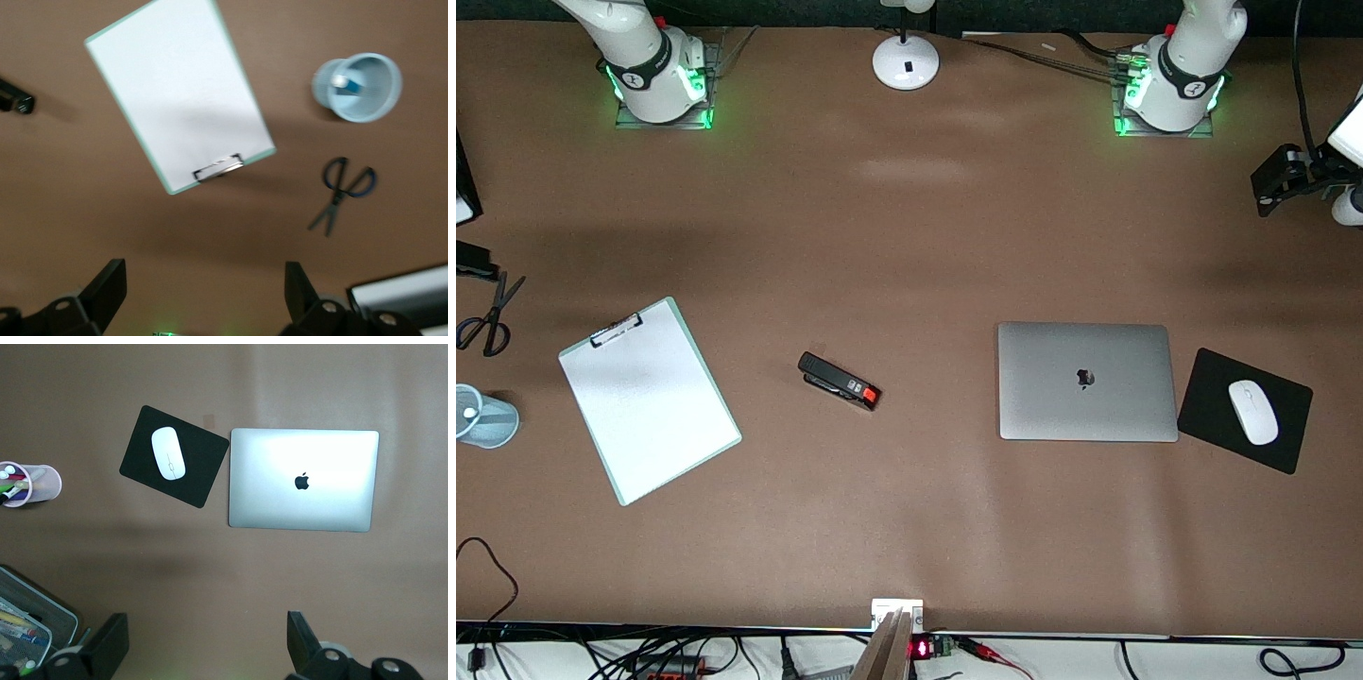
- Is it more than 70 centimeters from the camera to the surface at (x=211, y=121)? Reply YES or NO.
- NO
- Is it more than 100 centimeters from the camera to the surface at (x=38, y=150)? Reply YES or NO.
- NO
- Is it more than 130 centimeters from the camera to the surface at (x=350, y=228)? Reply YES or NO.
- NO
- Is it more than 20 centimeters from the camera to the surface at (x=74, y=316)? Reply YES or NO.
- NO
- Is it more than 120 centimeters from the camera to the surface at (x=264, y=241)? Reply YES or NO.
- NO
